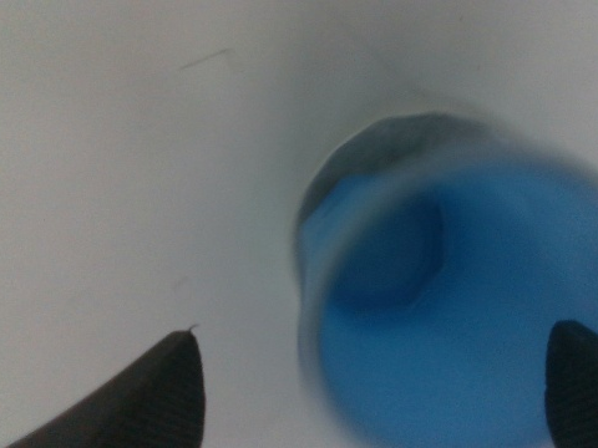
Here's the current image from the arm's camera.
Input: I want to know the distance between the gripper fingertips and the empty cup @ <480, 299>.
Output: 3.2 in
